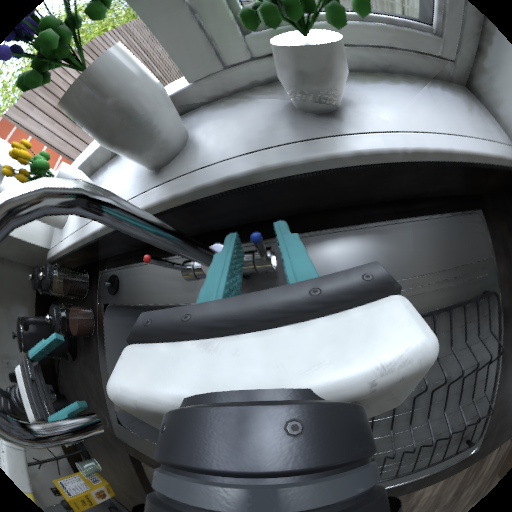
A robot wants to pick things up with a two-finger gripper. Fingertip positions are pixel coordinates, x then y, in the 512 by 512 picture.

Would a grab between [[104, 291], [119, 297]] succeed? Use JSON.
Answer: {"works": false, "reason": "slips"}

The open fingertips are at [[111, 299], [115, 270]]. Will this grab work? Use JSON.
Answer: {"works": true}

